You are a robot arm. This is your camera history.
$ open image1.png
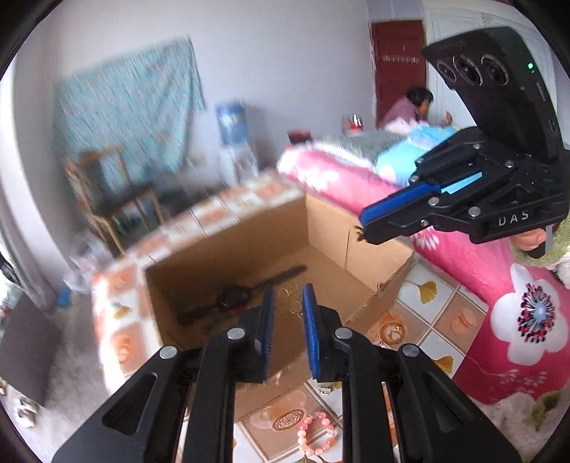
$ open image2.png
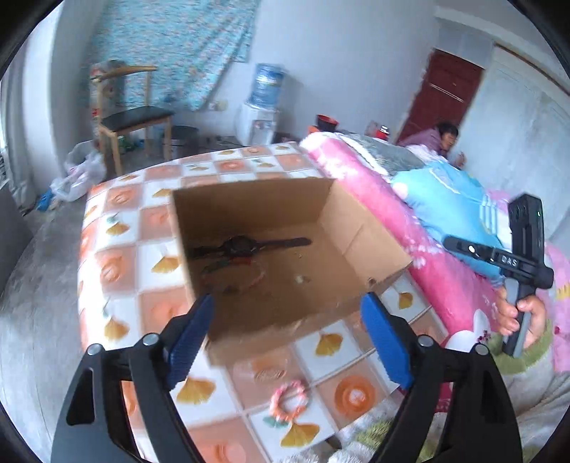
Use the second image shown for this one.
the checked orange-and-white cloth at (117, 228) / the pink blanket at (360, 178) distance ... 692 mm
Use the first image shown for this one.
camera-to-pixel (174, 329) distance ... 251 mm
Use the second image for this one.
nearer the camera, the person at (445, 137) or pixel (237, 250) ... pixel (237, 250)
